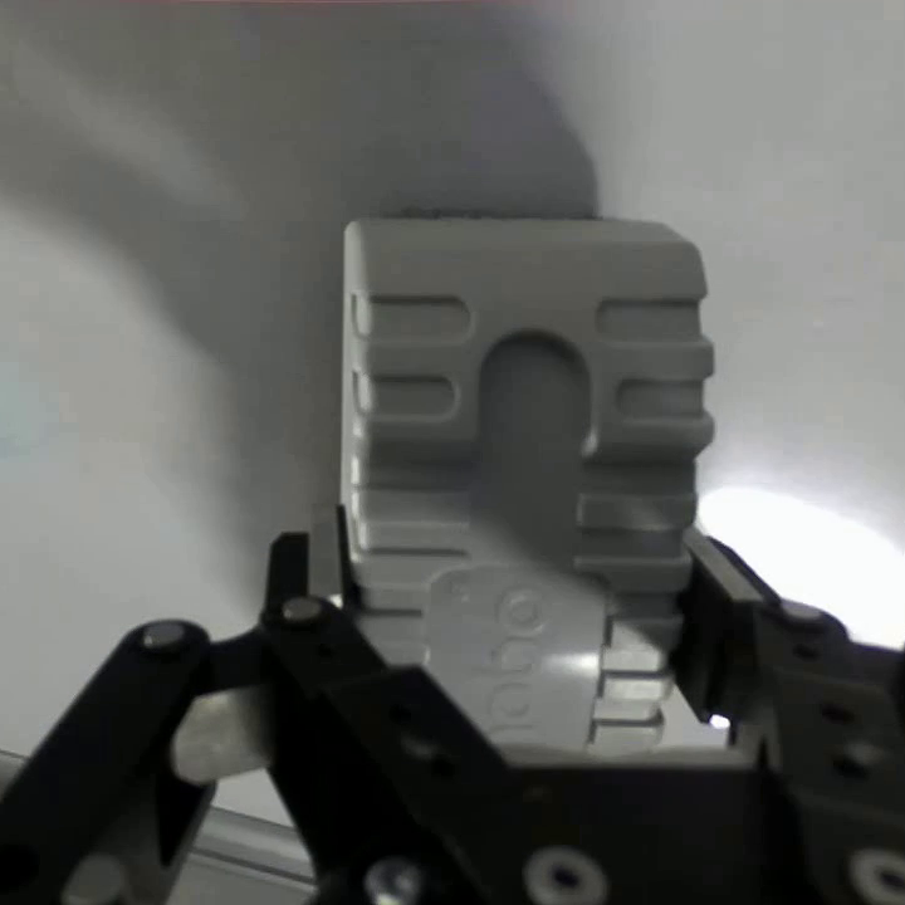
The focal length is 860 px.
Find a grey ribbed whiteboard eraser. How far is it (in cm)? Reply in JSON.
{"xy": [527, 353], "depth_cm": 13.8}
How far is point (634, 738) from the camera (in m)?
0.151
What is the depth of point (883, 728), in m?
0.091
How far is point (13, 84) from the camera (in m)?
0.192
